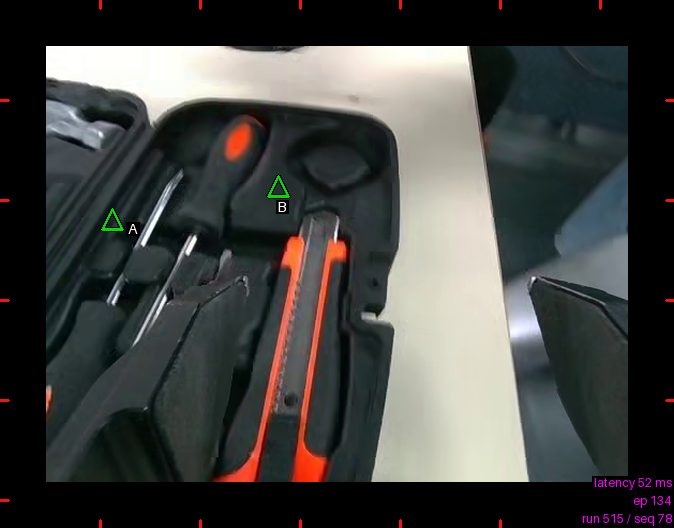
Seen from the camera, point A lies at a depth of 21 cm.
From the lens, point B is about 22 cm away.
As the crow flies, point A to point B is 8 cm.
